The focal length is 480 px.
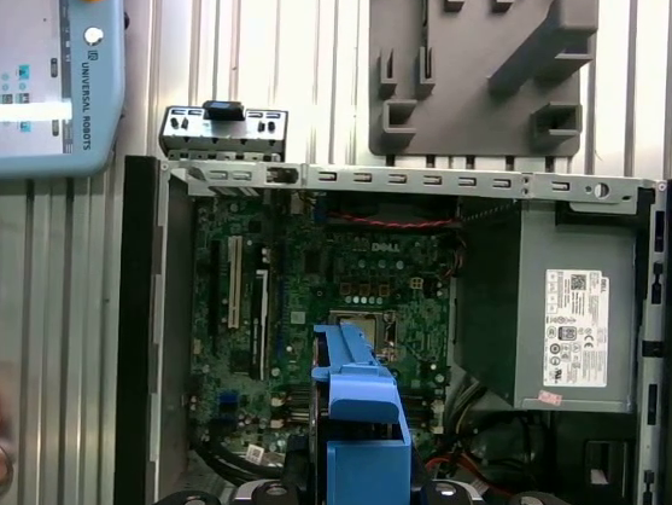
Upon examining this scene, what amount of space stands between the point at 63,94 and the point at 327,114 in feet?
0.80

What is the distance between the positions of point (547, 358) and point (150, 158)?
287mm

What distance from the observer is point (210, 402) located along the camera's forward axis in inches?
17.45

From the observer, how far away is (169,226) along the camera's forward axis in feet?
1.03

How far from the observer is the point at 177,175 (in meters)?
0.32

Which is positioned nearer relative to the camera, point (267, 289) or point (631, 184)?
point (631, 184)

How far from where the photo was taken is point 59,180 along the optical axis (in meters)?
0.46

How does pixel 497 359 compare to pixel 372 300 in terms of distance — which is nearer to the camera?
pixel 497 359

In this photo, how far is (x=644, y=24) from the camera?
0.49 metres

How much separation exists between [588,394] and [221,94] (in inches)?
15.99

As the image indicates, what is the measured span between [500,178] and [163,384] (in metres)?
0.25

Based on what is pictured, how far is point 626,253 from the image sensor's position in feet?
1.04

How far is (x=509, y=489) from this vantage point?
449mm

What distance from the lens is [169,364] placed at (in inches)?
14.80

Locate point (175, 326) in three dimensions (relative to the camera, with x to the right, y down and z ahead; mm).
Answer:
(-124, 57, 363)

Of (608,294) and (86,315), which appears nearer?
(608,294)

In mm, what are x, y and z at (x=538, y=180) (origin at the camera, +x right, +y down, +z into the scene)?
(128, -45, 304)

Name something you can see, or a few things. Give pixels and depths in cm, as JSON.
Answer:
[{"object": "motherboard", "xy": [348, 297], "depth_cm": 44.6}, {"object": "teach pendant", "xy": [22, 68], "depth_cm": 43.4}, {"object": "power supply", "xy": [571, 320], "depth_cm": 31.7}, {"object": "disk", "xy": [360, 434], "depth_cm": 12.1}]
